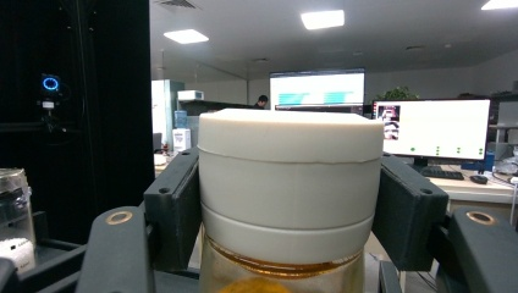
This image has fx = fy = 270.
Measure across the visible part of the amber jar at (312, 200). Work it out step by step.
Physical span ≈ 5.1 cm
Edges: (200, 200), (375, 200)
Apparent span = 375 - 200 = 175 px
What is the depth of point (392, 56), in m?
4.612
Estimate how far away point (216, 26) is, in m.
3.729
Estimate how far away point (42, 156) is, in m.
1.177
